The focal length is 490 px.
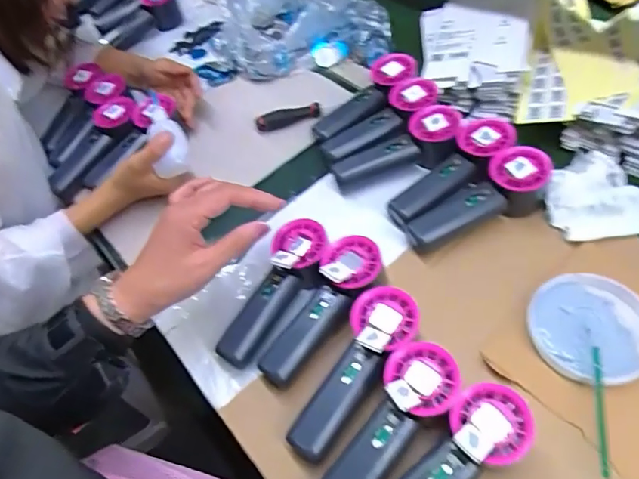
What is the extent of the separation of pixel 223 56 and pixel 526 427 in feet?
2.228

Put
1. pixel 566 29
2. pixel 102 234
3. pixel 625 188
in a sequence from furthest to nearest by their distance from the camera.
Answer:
pixel 566 29
pixel 102 234
pixel 625 188

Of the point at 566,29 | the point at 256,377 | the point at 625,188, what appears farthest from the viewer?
the point at 566,29

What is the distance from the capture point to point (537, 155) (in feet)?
1.655

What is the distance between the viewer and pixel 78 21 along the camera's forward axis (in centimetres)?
90.5

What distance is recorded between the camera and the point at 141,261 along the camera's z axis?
41.8cm

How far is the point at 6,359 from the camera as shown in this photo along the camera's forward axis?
15.84 inches

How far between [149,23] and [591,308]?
82.8 centimetres

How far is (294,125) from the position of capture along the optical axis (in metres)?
0.657

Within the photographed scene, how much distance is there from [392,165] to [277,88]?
0.817 ft

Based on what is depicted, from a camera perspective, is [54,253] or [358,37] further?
[358,37]

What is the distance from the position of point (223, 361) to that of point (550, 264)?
1.092ft

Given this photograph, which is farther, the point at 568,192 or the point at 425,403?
the point at 568,192

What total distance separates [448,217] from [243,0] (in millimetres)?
539

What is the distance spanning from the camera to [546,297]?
0.452 m

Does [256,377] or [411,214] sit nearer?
[256,377]

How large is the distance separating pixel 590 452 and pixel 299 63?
61.1 cm

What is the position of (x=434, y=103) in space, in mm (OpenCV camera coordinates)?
(137, -161, 582)

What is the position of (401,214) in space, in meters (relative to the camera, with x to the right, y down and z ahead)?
(0.087, -0.027, 0.520)

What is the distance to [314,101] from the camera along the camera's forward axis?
66.9cm

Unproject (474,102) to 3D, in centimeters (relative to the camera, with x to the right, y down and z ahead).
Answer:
(19.9, -17.6, 62.7)

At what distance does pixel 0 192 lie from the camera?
0.546m

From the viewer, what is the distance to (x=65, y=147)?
672 mm
